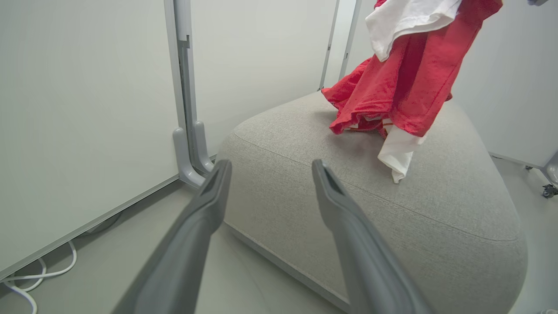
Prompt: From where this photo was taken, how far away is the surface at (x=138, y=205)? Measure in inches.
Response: 27 inches

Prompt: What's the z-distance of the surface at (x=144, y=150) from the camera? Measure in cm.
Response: 59 centimetres

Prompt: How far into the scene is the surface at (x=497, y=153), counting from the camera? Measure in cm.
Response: 112 centimetres

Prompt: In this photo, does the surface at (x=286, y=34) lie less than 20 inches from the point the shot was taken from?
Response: No

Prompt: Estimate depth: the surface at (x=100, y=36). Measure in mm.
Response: 416 millimetres

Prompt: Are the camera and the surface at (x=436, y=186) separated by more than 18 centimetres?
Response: Yes

